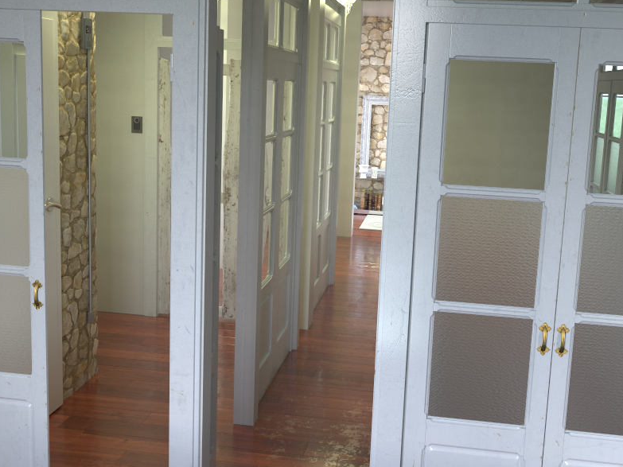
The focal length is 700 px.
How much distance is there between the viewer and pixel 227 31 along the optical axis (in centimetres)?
694

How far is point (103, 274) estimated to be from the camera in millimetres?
5951

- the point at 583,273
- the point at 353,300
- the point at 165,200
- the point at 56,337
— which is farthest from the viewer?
the point at 353,300

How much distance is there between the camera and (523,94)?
2384 millimetres

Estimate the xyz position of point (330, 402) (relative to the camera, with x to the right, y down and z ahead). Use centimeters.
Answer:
(12, 105, 445)

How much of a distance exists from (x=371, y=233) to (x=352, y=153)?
116 centimetres

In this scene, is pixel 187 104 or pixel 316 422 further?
pixel 316 422

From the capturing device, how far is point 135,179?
5.73m

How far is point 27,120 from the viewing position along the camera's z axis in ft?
8.99

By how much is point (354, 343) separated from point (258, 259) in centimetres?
175

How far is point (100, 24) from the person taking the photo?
5524 millimetres

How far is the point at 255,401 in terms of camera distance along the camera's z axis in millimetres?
4132

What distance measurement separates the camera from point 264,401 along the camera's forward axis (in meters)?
4.45

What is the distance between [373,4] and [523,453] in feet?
24.1

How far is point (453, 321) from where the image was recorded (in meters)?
2.59

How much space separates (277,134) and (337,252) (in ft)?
13.4

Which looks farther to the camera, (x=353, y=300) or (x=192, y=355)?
(x=353, y=300)

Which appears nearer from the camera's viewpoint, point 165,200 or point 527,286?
point 527,286

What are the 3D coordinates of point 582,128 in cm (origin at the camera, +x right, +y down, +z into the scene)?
(93, -36, 236)

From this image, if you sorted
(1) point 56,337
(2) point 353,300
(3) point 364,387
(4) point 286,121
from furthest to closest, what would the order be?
(2) point 353,300
(4) point 286,121
(3) point 364,387
(1) point 56,337

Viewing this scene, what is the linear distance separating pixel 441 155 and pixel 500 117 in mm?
246

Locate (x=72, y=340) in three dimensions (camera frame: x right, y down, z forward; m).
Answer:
(-1.45, 0.64, 4.42)

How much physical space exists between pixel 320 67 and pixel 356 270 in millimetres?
2770
